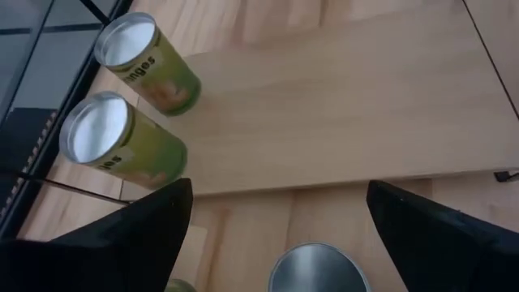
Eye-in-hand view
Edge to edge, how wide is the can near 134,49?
about 6.0 centimetres
